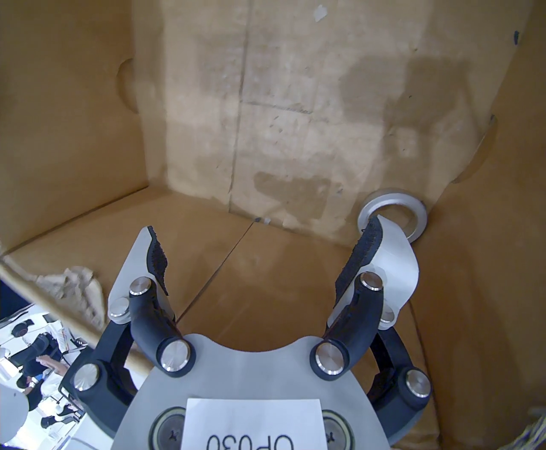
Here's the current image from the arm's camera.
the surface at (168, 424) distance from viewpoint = 2.4 in.
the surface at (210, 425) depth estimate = 2.3 in.
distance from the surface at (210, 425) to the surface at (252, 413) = 0.5 in.
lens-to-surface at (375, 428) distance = 2.3 in.
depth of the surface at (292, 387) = 2.6 in.
